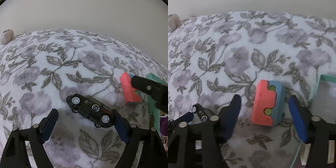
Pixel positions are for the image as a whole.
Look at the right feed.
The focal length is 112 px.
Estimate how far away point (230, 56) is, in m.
0.243
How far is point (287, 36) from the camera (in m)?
0.247
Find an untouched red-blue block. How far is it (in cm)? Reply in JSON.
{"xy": [268, 103], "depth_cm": 15.3}
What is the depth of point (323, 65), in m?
0.192
